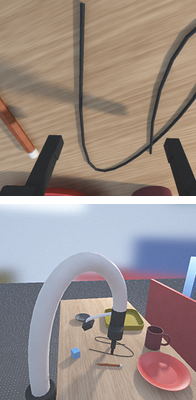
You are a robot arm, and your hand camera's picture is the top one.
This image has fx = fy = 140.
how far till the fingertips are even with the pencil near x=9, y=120 0.4 in ahead.
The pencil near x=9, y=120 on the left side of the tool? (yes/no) Yes.
